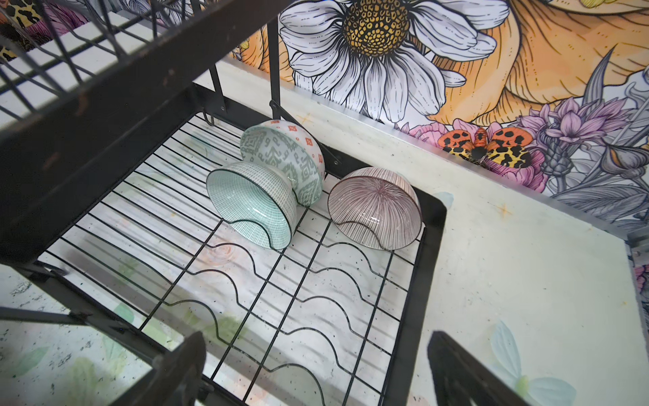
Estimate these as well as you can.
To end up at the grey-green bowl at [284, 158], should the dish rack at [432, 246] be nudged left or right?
left

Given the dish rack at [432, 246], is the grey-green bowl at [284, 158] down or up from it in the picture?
up

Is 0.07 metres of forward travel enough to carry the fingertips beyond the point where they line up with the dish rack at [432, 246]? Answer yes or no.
no

